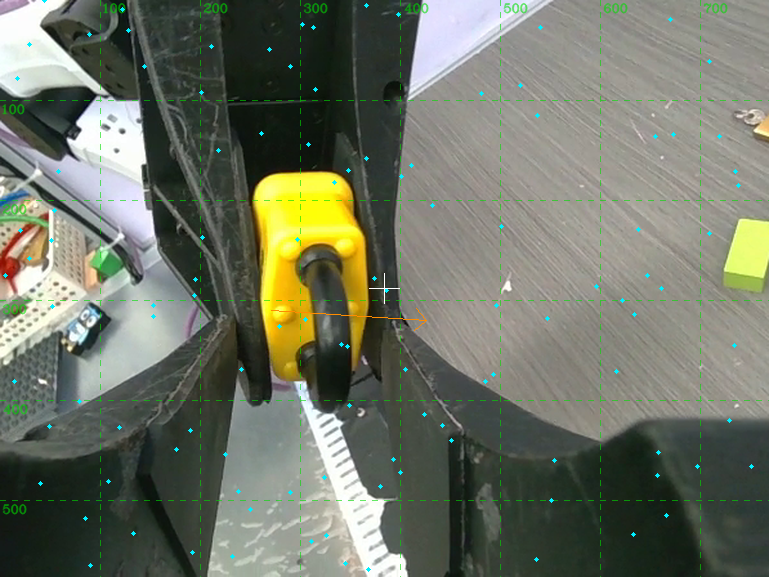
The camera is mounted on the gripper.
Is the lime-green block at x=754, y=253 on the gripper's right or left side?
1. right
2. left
1
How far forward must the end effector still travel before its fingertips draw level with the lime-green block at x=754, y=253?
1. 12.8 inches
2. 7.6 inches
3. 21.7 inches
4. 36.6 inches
2
